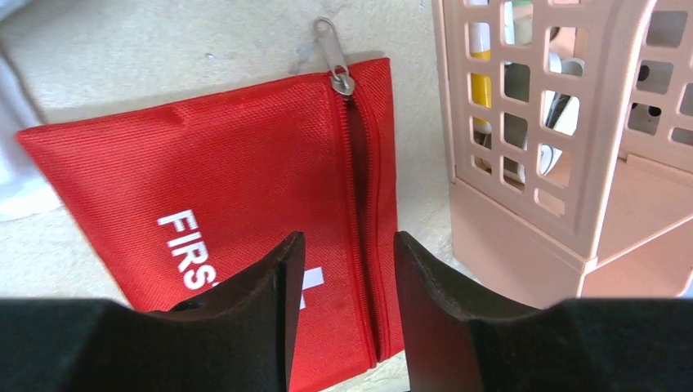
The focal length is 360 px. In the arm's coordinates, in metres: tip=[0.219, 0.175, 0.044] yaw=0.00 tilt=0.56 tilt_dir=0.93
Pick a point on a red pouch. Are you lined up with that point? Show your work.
Red pouch: at (189, 179)
Spot straight below the gripper: (334, 215)
Offset right in the picture: about -0.058 m
Offset up in the picture: about 0.028 m
Picture right, in the arm's axes = (cos(yaw), sin(yaw)) = (cos(0.00), sin(0.00)) = (1.000, 0.000)
Picture up, in the arm's axes = (-sin(yaw), cos(yaw)) = (0.000, 1.000)
Move = offset right * picture right + offset up * picture up = -0.058 * (1.000, 0.000) + 0.028 * (0.000, 1.000) = (-0.058, 0.028) m
Target = tip + move = (0.219, 0.175) + (-0.058, 0.028) = (0.161, 0.203) m
Length of the move = sqrt((-0.058)^2 + 0.028^2) = 0.064 m
Lined up (within 0.02 m)? 0.064 >= 0.02, so no
